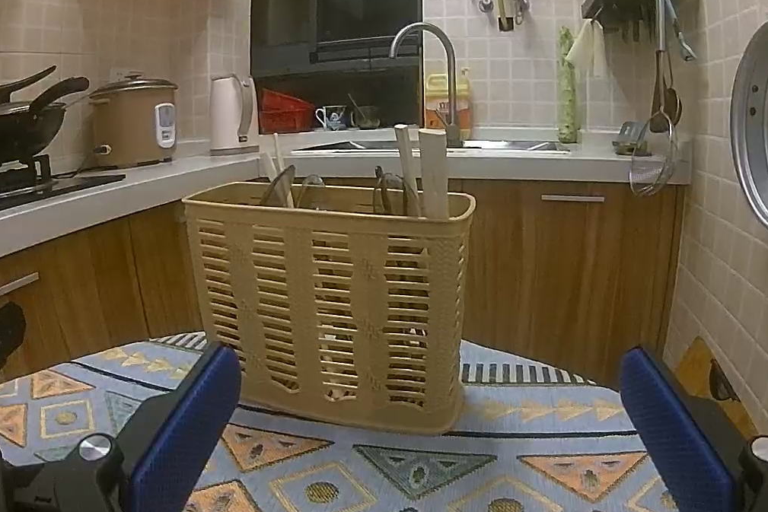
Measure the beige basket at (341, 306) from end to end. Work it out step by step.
Physical size ≈ 16.1 cm
Edge pixels: (316, 419), (330, 186)
Size in pixels = sqrt((330 - 316)^2 + (419 - 186)^2) = 233 px
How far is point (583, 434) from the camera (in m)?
0.280
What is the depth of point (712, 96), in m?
0.777
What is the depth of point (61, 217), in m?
0.536
